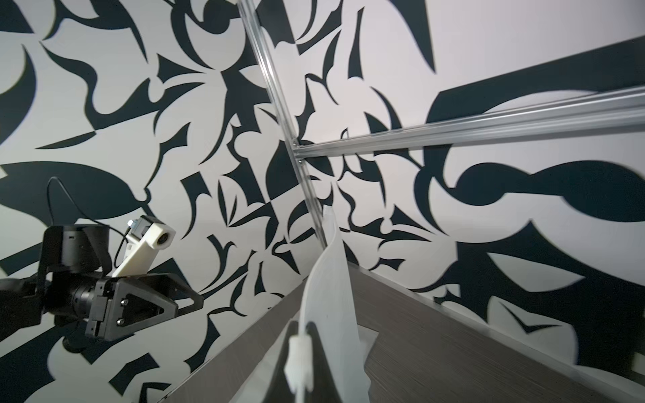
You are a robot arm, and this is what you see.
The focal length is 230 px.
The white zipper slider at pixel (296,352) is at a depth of 8 centimeters.
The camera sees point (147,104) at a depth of 56 centimeters.
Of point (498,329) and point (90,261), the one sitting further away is point (498,329).
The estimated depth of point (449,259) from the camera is 51 centimeters.
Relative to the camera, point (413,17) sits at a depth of 35 centimeters.
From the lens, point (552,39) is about 26 centimeters away.
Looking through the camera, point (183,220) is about 63 centimeters away.
